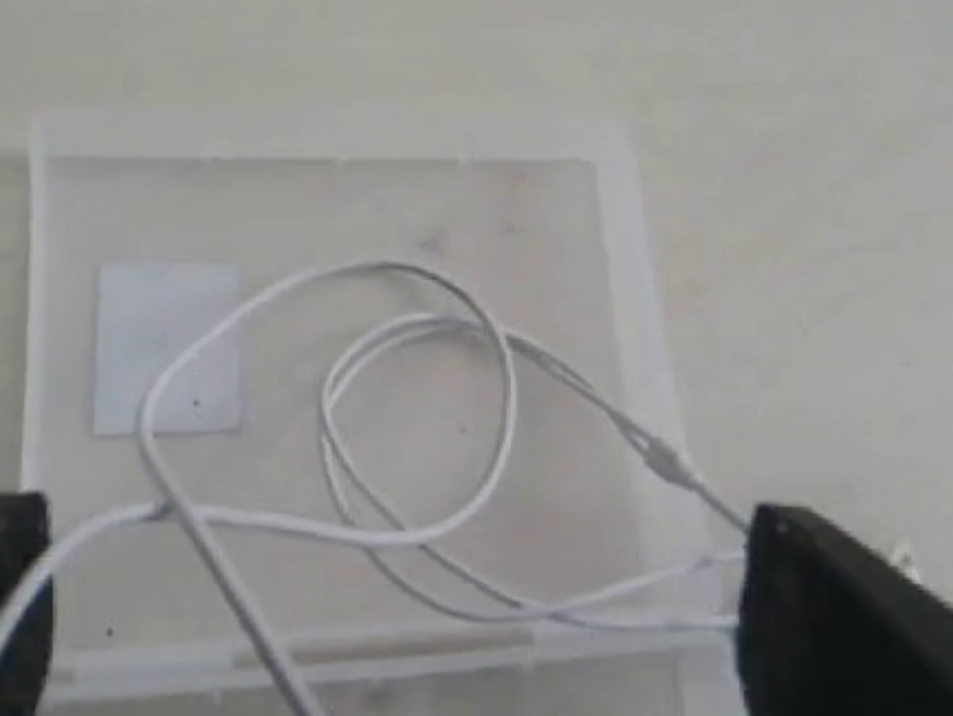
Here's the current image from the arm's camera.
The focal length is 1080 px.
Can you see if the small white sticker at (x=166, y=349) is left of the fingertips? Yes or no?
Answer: yes
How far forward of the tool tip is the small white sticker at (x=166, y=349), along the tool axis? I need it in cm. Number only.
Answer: 7.7
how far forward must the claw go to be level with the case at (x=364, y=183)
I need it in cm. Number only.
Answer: 10.6
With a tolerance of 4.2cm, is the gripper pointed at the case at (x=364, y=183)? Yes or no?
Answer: yes
